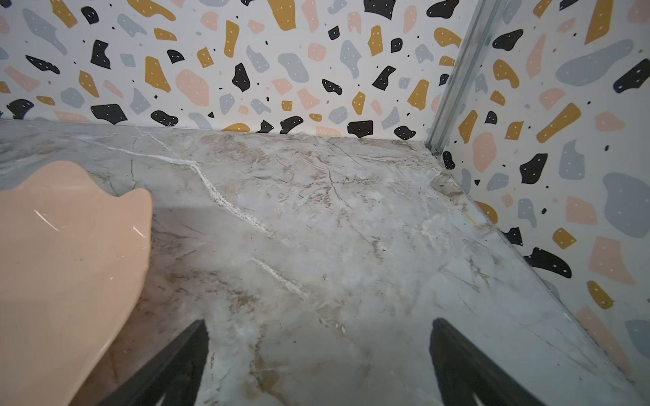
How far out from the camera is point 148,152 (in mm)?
355

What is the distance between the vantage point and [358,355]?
172mm

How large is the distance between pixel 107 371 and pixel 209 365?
0.064 meters

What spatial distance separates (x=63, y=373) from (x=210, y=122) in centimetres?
41.4

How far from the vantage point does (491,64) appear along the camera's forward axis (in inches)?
15.11

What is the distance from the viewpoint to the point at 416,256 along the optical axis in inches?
9.70

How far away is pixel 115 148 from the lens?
0.354m

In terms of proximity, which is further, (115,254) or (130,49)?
(130,49)

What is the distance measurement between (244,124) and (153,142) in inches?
6.40

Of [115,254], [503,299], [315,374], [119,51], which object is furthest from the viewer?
[119,51]

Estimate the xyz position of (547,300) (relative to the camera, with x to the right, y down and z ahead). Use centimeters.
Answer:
(22.0, 9.1, 22.0)

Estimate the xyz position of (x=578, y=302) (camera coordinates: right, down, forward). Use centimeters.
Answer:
(29.7, 11.0, 26.0)

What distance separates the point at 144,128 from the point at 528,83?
0.623 m

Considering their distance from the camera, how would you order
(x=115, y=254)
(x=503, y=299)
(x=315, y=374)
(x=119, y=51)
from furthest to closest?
(x=119, y=51)
(x=503, y=299)
(x=115, y=254)
(x=315, y=374)

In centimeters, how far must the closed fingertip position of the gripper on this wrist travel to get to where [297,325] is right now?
10.1

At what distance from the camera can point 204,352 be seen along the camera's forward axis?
0.091 metres

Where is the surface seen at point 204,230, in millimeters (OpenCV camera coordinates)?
(-125, 31, 247)

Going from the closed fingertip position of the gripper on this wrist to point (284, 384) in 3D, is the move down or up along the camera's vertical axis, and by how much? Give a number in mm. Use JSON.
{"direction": "down", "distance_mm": 67}

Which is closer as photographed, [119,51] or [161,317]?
[161,317]

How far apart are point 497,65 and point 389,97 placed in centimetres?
17.5

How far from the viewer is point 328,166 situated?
36.9 cm

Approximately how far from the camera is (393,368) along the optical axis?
16.7cm

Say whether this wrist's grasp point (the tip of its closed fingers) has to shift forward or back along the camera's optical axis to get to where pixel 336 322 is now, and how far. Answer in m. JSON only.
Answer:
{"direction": "forward", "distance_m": 0.094}

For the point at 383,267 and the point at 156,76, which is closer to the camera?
the point at 383,267

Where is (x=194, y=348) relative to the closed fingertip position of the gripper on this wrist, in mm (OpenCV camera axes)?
(-45, 0, -11)

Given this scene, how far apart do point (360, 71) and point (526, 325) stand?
0.415 m

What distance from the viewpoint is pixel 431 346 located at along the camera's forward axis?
9.3 cm
